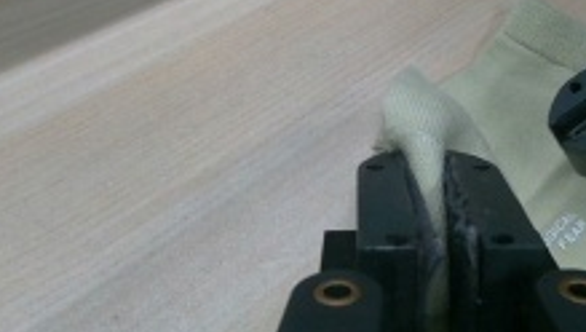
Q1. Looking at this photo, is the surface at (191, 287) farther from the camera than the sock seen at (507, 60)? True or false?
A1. False

